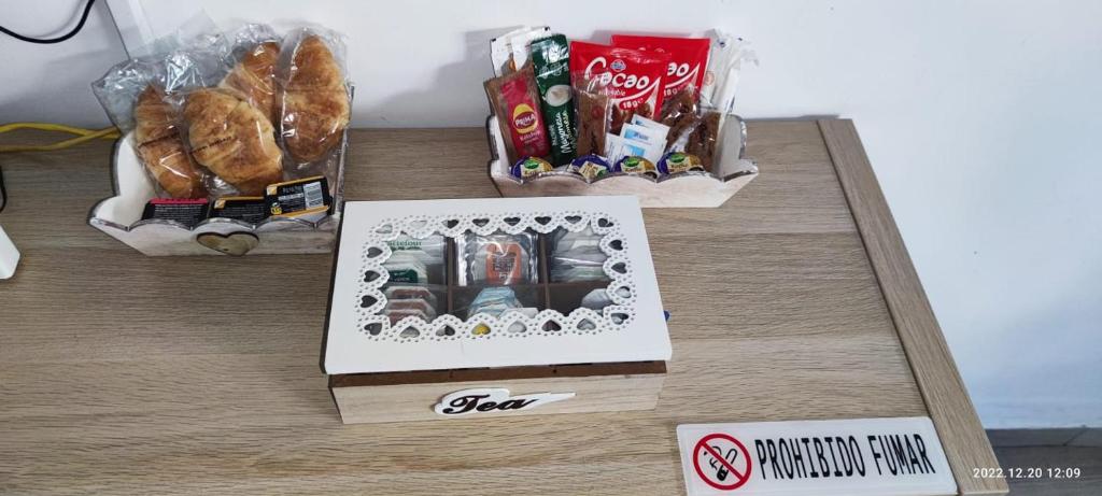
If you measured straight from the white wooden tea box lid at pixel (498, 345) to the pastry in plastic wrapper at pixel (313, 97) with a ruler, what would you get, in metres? approx. 0.30 m
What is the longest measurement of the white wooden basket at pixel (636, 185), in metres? approx. 0.23 m
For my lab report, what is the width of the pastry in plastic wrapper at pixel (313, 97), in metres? approx. 0.06 m
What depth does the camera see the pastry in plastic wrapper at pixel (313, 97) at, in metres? approx. 0.78 m
